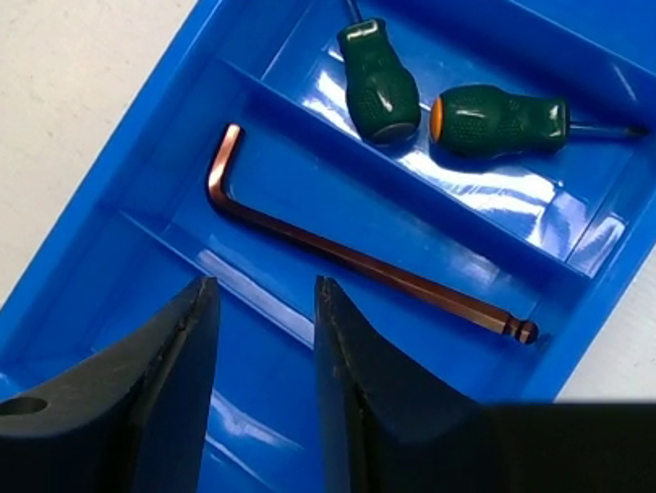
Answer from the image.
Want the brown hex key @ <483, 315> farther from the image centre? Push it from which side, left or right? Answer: left
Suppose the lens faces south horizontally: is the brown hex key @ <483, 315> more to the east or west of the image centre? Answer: west
